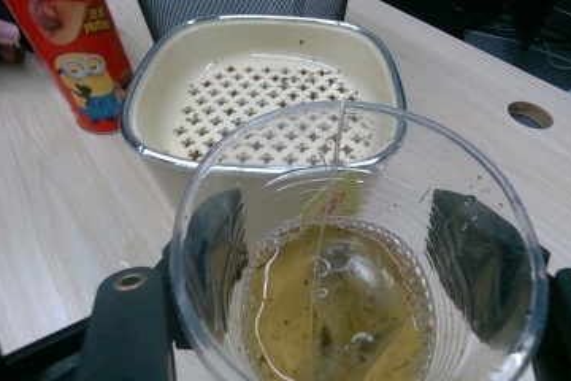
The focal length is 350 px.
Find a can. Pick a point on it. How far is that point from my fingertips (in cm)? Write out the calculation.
Where the fingertips would meet: pixel (332, 210), depth ≈ 11.2 cm
Can: pixel (67, 27), depth ≈ 25.8 cm
Forward = object depth - fingertip depth = 25.8 - 11.2 = 14.6 cm
Right of the fingertips ≈ -18.8 cm
Down from the fingertips ≈ -12.9 cm
Distance = √(forward² + right² + down²) = √(14.6² + (-18.8)² + (-12.9)²) = 27.1 cm
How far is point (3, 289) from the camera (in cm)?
23.5
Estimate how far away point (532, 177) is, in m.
0.333
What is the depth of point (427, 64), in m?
0.452
